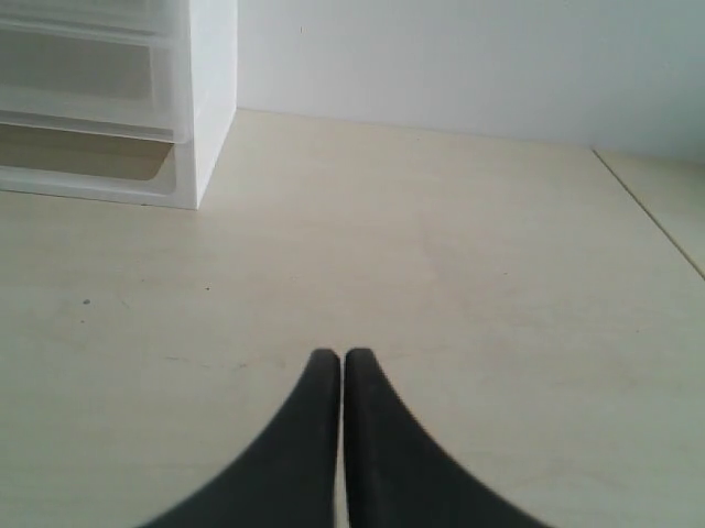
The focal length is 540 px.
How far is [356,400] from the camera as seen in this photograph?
9.3 cm

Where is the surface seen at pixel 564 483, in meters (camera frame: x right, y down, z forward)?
(0.097, 0.112, 0.250)

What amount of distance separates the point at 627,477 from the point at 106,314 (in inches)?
11.10

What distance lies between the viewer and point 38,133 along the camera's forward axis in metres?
0.477

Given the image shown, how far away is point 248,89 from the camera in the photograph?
0.626 m

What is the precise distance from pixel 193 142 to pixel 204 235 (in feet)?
0.233

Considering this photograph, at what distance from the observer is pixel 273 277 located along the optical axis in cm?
35.6

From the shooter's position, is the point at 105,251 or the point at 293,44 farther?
the point at 293,44

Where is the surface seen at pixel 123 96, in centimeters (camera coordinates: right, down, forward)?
(-16.8, -10.6, 40.4)

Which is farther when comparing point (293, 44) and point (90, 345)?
point (293, 44)

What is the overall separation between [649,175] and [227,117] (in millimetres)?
461

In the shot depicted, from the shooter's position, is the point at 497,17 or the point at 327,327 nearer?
the point at 327,327

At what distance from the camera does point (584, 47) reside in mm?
604

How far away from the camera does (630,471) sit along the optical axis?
0.261 meters

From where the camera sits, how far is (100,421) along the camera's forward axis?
24.8 centimetres

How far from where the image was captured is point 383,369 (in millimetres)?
296

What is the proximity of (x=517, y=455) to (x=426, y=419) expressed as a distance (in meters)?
0.045
